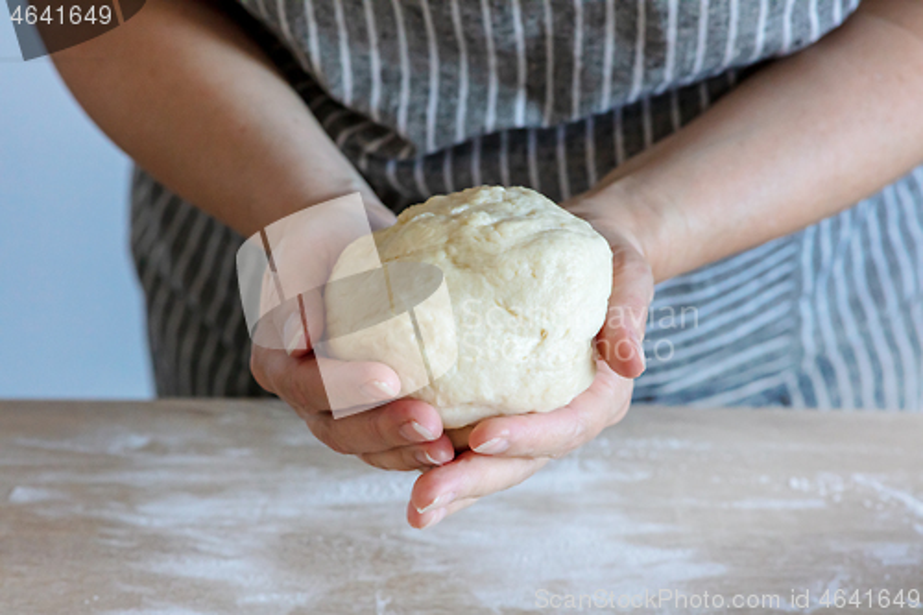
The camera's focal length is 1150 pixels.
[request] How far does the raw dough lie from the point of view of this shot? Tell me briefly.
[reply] I'd estimate 0.555 meters.
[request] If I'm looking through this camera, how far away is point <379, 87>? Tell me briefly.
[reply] That's 0.726 meters.
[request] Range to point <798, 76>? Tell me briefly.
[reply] 0.706 meters, roughly.
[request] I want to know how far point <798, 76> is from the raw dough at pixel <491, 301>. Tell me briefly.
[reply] Somewhere around 0.280 meters.
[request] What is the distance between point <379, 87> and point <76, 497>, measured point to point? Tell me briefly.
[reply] 0.309 meters
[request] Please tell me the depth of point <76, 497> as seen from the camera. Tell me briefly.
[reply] It's about 0.683 meters away.
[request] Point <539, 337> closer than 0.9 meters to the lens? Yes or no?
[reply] yes
